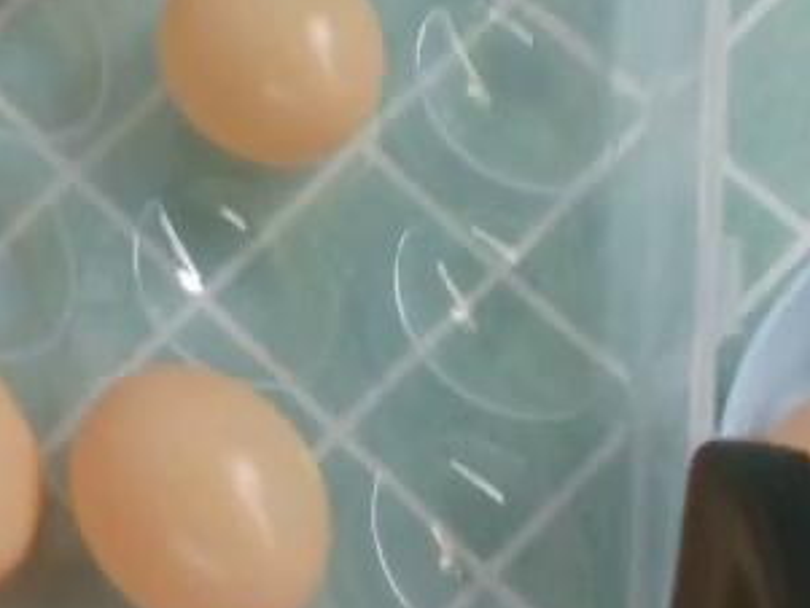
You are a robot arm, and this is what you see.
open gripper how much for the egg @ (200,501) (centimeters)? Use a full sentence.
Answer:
From the image, the width of the egg @ (200,501) is estimated at 5.4 centimeters.
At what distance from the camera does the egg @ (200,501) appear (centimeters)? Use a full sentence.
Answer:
The depth of the egg @ (200,501) is 28.9 centimeters.
